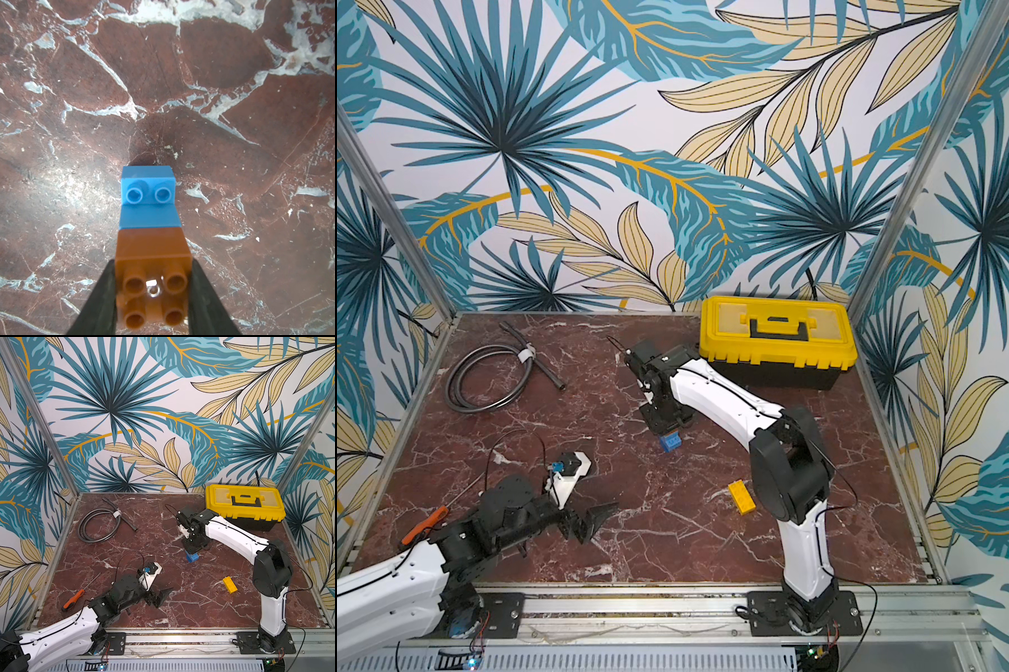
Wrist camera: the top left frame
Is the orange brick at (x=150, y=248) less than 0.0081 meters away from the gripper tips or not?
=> no
